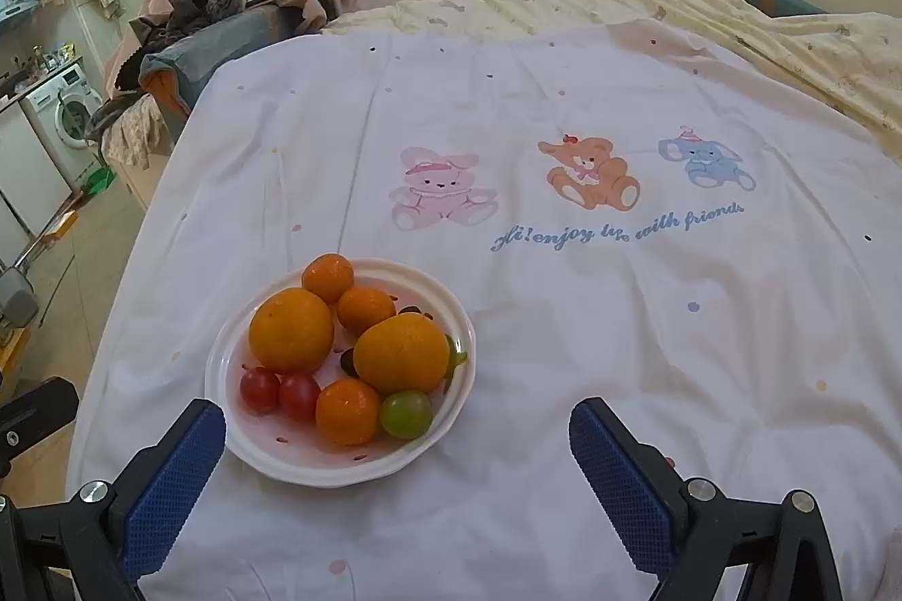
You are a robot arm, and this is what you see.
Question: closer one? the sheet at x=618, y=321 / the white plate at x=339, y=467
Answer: the white plate

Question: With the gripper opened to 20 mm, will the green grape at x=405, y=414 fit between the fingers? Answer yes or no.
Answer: no

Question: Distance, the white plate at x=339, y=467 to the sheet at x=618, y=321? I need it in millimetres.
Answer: 220 mm

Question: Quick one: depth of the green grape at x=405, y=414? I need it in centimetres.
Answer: 23.5 cm

